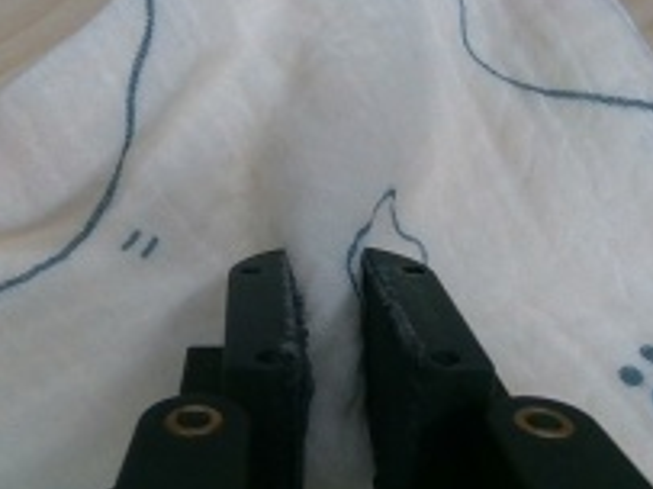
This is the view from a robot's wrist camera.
**How far is pixel (542, 287) from where the picture was taken?**
10.8 centimetres

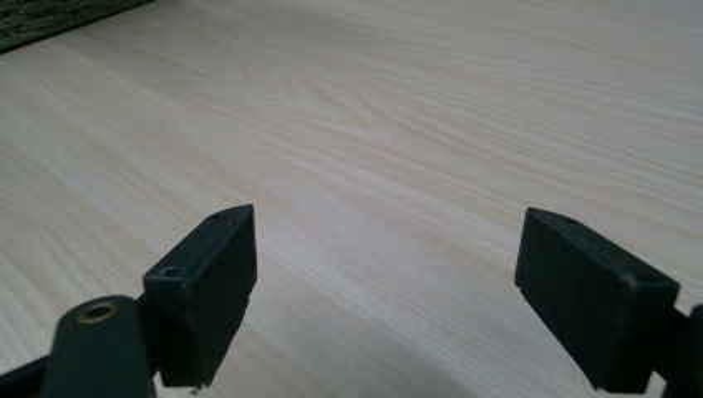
**How far is pixel (334, 40) from where the picture was taken?**
29.9 centimetres

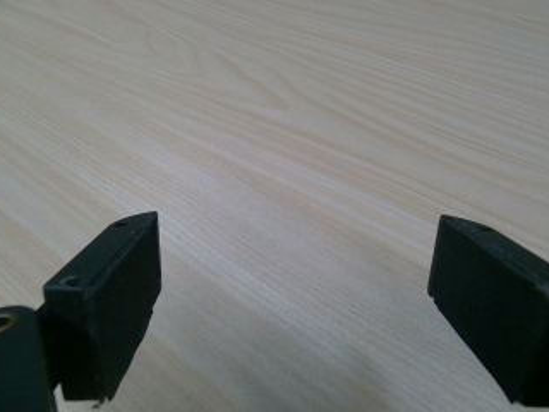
**How far is pixel (539, 31) from where the picture was taken?**
26.9 centimetres

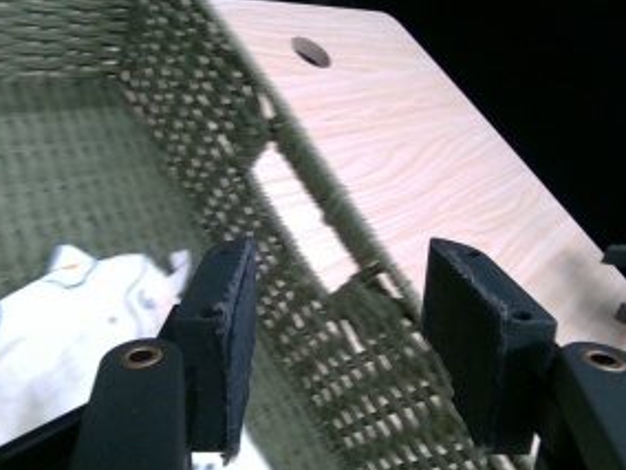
**How far is pixel (47, 16) from where the picture was taken?**
28.8 centimetres

